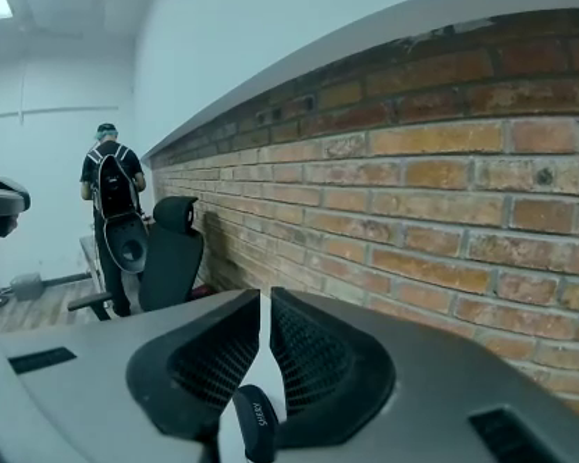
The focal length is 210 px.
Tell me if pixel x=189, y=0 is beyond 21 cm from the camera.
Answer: Yes
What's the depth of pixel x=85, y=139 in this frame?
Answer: 162.2 cm
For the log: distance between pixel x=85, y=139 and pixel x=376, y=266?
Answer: 300.6 cm
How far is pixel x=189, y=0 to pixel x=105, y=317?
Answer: 159.8 cm
